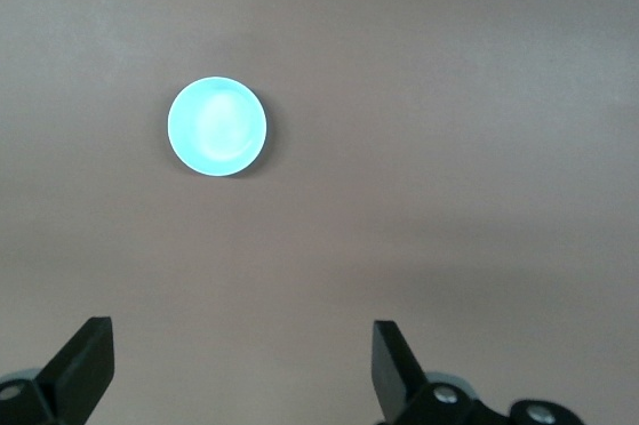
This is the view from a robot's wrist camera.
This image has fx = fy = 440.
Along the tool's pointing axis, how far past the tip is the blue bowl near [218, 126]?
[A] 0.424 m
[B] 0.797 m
[A]
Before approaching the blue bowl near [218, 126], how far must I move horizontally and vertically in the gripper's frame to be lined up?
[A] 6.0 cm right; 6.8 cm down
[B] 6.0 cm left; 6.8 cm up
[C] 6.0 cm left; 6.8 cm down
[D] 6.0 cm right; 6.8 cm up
[B]
